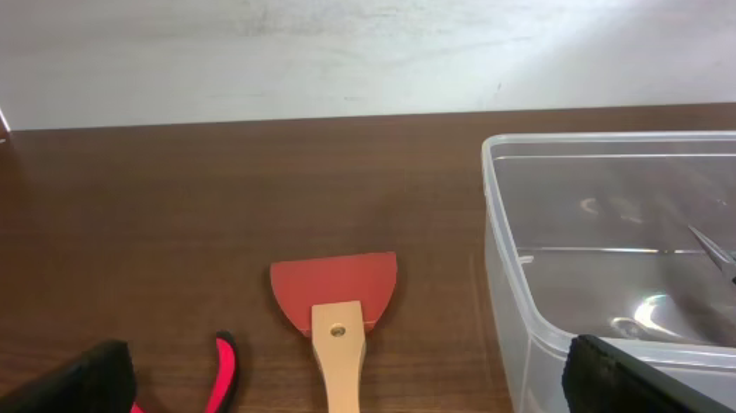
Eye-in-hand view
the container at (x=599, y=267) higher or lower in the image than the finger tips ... Higher.
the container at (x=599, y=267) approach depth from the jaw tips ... 0.219 m.
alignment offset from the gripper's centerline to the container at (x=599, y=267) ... Right 0.189 m / down 0.127 m.
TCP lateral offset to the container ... Right 0.189 m.
